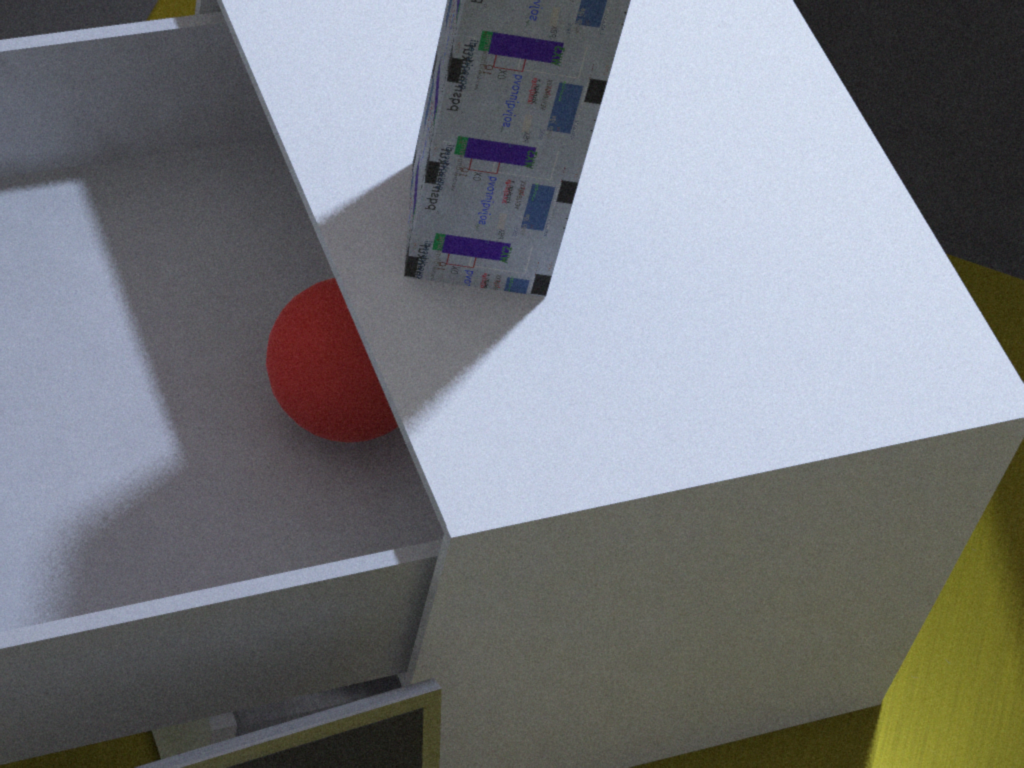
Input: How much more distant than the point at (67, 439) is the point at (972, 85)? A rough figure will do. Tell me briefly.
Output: About 0.6 meters further away.
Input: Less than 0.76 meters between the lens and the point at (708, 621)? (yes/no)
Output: no
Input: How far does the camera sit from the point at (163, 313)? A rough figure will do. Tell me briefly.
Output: 1.3 meters from the camera.
